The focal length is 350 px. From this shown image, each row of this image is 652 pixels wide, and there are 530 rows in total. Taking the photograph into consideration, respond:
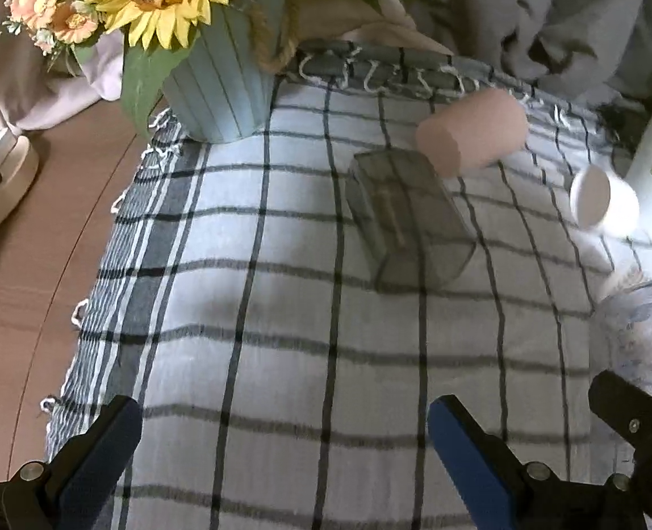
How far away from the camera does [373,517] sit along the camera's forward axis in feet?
0.53

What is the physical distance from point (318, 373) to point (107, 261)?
0.621 feet

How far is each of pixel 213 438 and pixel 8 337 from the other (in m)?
0.21

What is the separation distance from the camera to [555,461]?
0.581ft

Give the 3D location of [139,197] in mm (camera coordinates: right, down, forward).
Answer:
(-167, -65, 281)

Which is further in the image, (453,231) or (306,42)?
(306,42)

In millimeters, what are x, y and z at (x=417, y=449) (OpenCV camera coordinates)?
(58, 109, 184)

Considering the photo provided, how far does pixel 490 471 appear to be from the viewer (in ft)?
0.22

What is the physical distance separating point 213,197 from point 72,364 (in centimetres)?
17.8

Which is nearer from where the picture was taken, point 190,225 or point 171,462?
point 171,462

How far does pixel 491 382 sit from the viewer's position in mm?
208

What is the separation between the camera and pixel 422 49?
14.57 inches

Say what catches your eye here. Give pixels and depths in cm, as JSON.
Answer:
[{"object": "cloth", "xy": [278, 311], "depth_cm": 22.7}]

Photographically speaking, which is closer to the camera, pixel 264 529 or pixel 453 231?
pixel 264 529

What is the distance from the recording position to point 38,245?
0.844ft

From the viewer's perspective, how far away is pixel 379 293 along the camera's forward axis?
239 mm

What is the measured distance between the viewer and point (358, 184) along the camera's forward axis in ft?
0.78

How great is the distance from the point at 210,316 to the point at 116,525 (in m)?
0.16
